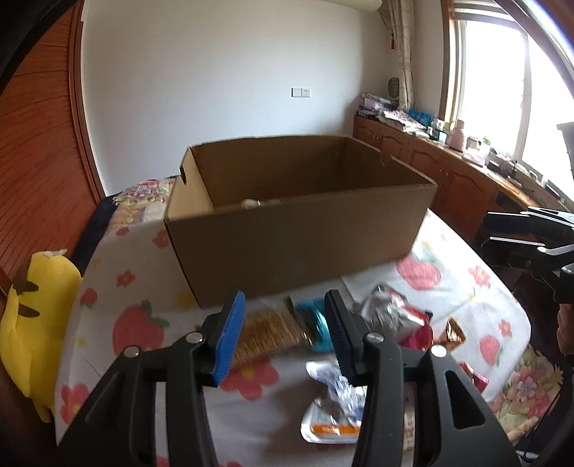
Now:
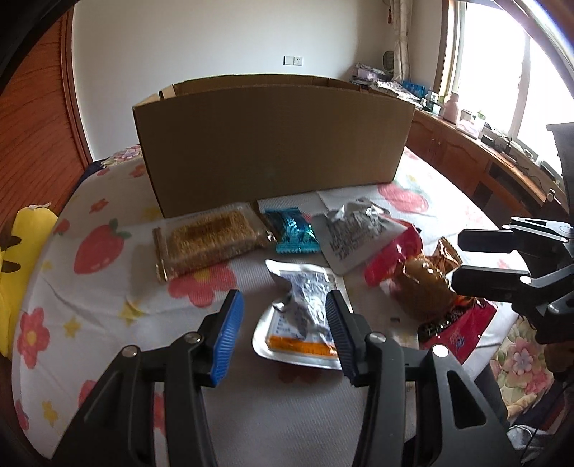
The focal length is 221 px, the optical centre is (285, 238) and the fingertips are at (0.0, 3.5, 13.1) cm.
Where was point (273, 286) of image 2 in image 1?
[312, 386]
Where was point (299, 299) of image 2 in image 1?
[334, 397]
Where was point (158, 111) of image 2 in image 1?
[194, 228]
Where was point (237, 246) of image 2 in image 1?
[279, 349]
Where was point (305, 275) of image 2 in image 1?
[336, 373]
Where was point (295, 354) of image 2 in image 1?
[331, 435]
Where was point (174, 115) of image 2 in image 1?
[212, 231]
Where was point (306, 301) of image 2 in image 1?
[339, 398]
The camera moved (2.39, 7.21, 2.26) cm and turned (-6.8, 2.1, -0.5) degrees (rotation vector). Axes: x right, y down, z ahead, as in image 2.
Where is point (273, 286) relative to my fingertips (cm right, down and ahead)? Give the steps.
Same point in image 1: (312, 386)
Lens distortion: too large to triangulate
Depth: about 16.2 cm
Right of the camera = (x - centre x) * depth / focal length = (273 - 285) * 16.2 / 221 = -0.9 cm
Down from the camera = (y - centre y) * depth / focal length = (286 - 238) * 16.2 / 221 = 3.5 cm
Offset = (right, down, depth) - fingertips = (-0.9, 3.5, 16.2) - (0.0, 3.5, 13.1) = (-0.9, 0.0, 3.1) cm
If I closed now, would that point be between the fingertips? no
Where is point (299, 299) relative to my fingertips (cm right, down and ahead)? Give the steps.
Same point in image 1: (334, 397)
Lens distortion: too large to triangulate
Depth: about 13.4 cm
Right of the camera = (x - centre x) * depth / focal length = (299 - 285) * 13.4 / 221 = 0.8 cm
Down from the camera = (y - centre y) * depth / focal length = (299 - 238) * 13.4 / 221 = 3.7 cm
Offset = (right, down, depth) - fingertips = (0.8, 3.7, 13.4) - (0.0, 3.5, 13.1) = (0.8, 0.2, 0.3) cm
If I closed now, would that point be between the fingertips? yes
